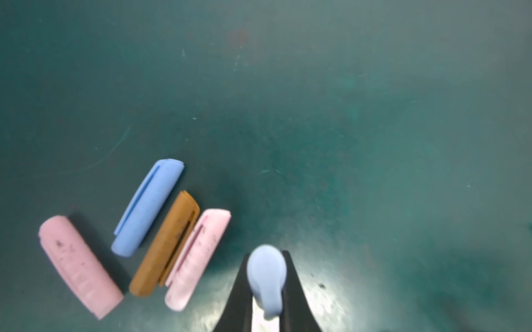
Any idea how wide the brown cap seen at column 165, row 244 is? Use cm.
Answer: Probably around 1.7 cm.
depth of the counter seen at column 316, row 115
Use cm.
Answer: 15.2 cm, roughly.
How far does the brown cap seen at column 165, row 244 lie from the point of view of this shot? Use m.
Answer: Roughly 0.112 m.
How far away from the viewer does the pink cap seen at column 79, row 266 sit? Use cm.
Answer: The depth is 10.5 cm.
